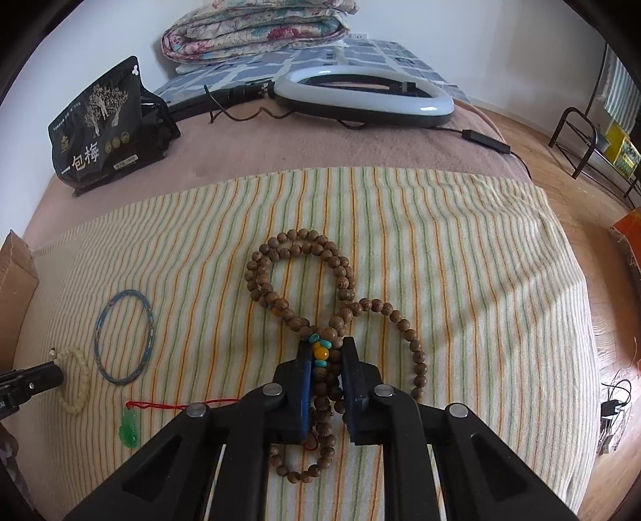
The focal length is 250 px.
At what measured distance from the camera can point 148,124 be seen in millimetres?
192

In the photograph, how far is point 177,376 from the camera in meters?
0.117

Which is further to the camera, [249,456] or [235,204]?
[235,204]

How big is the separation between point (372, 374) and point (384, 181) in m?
0.147

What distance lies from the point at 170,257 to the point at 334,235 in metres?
0.119

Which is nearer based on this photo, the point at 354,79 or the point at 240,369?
the point at 240,369

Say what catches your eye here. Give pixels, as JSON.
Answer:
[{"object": "bracelet", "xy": [76, 380]}, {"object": "folded quilt", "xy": [261, 28]}, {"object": "ring light", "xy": [360, 95]}, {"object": "long brown wooden bead strand", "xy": [304, 276]}, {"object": "black snack bag", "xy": [100, 124]}]

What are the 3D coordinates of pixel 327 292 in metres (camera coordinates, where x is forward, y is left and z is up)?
(0.136, -0.003, -0.008)

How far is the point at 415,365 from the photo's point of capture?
11.5 cm

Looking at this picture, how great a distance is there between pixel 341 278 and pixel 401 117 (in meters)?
0.196

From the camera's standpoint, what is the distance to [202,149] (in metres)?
0.234

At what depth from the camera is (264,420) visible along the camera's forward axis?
6.2cm

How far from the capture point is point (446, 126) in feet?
0.770

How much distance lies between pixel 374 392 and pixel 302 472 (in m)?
0.064

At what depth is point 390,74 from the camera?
30.8 centimetres

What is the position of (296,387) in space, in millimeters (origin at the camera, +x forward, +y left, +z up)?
(80, 9, -38)

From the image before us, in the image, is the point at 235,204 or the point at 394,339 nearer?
the point at 394,339

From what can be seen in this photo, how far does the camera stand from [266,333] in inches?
5.00
